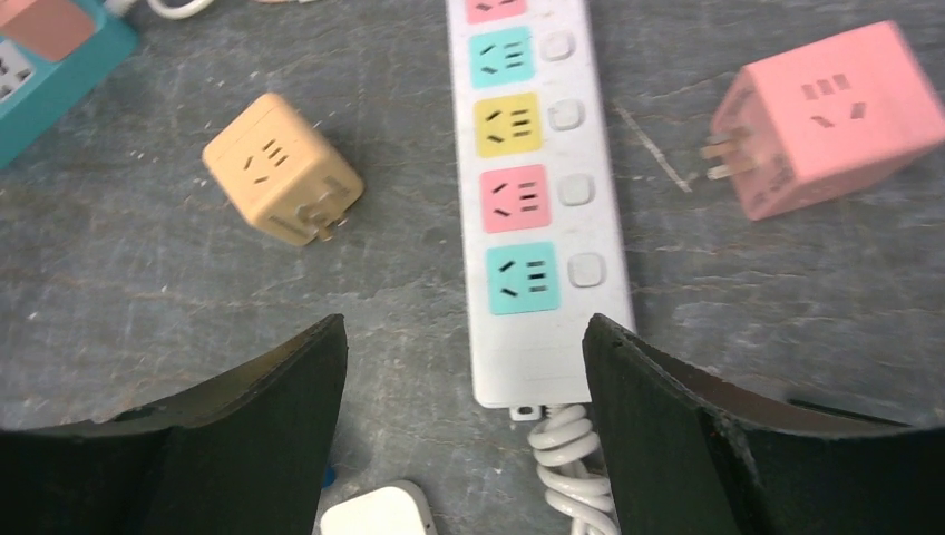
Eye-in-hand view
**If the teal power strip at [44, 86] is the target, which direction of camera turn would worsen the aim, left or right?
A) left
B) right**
B

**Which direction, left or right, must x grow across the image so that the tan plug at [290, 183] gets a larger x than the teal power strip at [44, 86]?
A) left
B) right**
B

